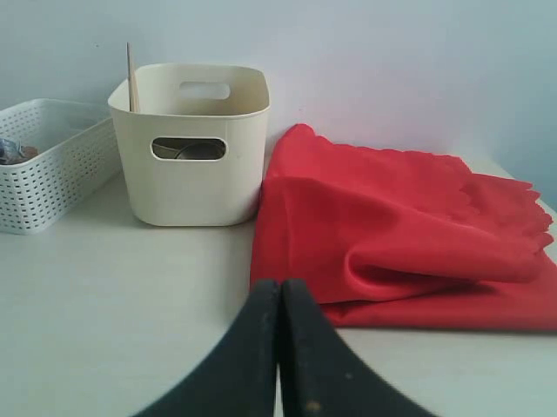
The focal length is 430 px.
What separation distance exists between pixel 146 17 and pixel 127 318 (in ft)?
1.421

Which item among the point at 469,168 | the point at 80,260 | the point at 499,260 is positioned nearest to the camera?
the point at 499,260

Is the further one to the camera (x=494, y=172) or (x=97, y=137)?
(x=494, y=172)

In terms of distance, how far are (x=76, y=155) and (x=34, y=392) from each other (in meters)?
0.293

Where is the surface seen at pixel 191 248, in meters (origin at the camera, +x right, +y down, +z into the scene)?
(-0.093, 0.062, 0.474)

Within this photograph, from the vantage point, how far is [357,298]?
1.221 ft

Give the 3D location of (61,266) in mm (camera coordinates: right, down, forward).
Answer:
(-217, 75, 437)

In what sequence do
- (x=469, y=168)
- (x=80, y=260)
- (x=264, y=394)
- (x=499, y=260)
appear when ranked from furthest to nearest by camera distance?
(x=469, y=168), (x=80, y=260), (x=499, y=260), (x=264, y=394)

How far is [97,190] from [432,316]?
442mm

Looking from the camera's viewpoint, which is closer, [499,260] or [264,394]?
[264,394]

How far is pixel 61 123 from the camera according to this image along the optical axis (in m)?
0.649

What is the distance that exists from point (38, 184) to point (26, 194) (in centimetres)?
1.6

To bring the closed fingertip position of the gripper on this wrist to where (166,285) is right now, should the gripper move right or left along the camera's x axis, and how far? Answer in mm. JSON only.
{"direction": "left", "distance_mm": 108}

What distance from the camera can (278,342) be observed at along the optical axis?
101mm

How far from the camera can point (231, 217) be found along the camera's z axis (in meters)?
0.506

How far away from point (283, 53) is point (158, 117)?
27.9 cm

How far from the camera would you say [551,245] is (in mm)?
509

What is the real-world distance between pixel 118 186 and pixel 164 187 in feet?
0.497

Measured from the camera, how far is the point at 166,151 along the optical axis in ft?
1.677

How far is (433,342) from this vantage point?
37.3 cm

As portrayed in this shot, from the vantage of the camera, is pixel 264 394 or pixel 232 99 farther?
pixel 232 99

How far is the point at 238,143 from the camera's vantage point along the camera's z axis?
1.490 ft

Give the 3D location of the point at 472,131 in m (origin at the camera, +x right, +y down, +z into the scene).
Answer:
(0.320, -0.099, 0.706)

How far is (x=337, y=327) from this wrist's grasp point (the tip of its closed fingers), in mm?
280

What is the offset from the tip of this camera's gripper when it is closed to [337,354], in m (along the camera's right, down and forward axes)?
(0.010, -0.004, -0.041)

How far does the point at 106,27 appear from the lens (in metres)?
0.620

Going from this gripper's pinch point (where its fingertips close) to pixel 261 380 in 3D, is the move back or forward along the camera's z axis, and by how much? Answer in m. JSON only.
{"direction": "back", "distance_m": 0.050}
